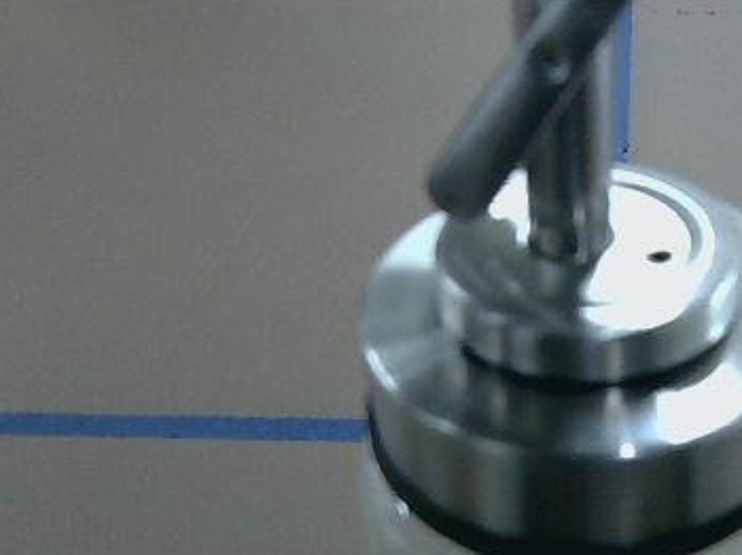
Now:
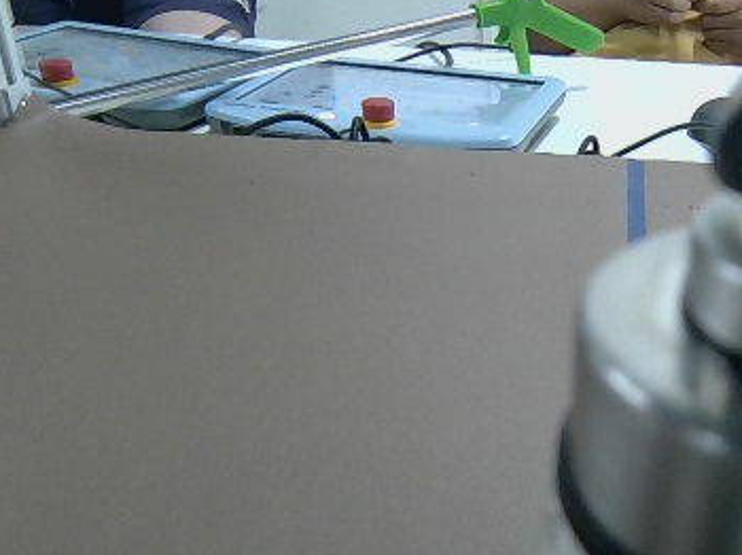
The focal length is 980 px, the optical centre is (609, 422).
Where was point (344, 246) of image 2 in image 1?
[330, 73]
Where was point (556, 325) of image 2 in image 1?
hidden
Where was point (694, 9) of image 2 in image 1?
out of view
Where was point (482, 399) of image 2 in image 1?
hidden
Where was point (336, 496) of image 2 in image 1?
[325, 333]
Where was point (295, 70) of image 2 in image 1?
out of view
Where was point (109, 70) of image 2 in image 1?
out of view
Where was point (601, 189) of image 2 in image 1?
out of view
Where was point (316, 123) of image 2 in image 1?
out of view
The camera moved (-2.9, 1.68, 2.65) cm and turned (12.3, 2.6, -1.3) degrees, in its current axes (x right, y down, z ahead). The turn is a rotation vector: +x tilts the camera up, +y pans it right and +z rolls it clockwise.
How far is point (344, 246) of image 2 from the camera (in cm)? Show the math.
In image 1: (330, 73)
Lens distortion: small
Corrected for the turn = (330, 73) rotated by (-12.3, -2.6, 1.3) degrees = (302, 287)
Disparity in x = 302 − 344 = -42 px
Pixels from centre = 302 − 609 = -307 px
Depth = (focal length × move right − pixels from centre × move ahead) ÷ disparity = (980 × (-2.9) − (-307) × 2.65) ÷ (-42) = (-2842 − (-813.55)) ÷ (-42) = -2028.45 ÷ (-42) = 48.3 cm
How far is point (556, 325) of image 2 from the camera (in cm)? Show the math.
In image 1: hidden, so can't triangulate
Depth ≈ 42.8 cm
